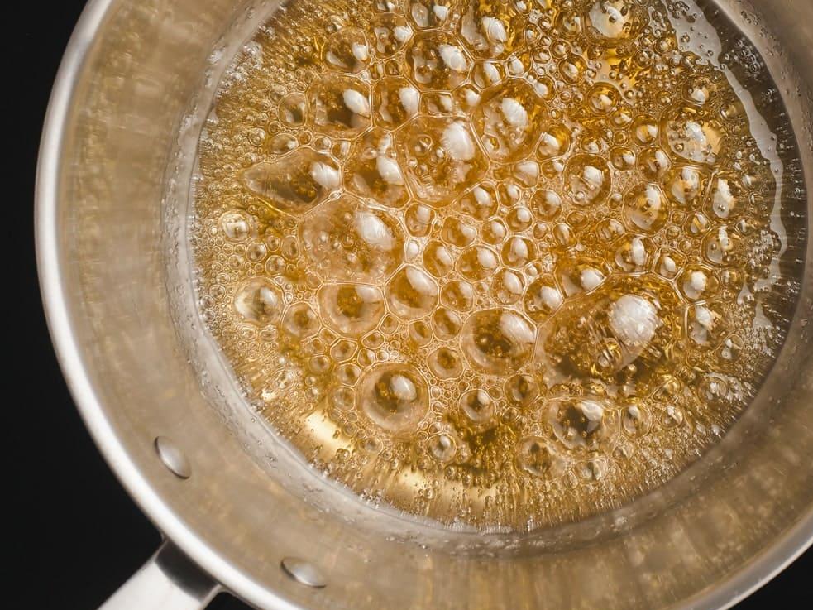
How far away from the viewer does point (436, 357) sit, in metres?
0.461 metres

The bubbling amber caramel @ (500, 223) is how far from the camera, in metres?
0.464 metres

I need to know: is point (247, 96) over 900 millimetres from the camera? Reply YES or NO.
NO

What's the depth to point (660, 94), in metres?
0.462 metres

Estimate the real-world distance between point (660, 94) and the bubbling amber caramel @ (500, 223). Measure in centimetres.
5.8 centimetres

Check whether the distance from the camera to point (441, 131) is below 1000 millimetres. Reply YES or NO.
YES

